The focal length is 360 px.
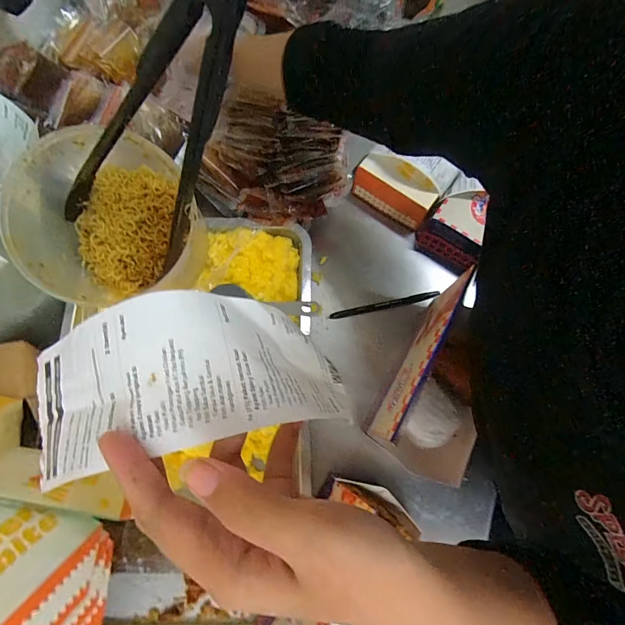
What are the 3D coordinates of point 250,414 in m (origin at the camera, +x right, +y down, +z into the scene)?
(-0.029, 0.048, 0.168)

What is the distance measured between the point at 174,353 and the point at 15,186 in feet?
0.955

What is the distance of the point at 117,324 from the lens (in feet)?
0.596

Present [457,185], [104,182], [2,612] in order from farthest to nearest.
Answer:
1. [457,185]
2. [104,182]
3. [2,612]

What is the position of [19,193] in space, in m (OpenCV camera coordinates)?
(-0.273, -0.111, 0.335)

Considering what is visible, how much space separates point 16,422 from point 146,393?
0.286m

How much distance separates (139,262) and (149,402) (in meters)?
0.294

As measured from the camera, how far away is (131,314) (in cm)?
18.1

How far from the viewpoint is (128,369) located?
0.567ft

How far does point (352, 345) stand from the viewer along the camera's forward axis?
1.561 feet

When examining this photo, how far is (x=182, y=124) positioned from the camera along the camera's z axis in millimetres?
499

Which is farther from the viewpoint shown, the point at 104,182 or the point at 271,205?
the point at 271,205

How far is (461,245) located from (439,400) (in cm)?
20.4

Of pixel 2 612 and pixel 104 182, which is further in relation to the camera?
pixel 104 182

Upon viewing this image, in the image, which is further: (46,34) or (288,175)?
(46,34)

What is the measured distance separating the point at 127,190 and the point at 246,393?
0.339 meters

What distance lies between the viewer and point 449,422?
404mm

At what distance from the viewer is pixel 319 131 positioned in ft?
1.583

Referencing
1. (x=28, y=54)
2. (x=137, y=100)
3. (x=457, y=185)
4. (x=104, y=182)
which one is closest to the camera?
(x=137, y=100)

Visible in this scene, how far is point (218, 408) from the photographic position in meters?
0.166

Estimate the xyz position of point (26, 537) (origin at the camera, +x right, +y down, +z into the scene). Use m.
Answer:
(-0.222, 0.175, 0.279)

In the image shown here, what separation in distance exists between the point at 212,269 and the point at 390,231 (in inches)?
10.53

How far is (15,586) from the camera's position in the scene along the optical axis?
0.253m
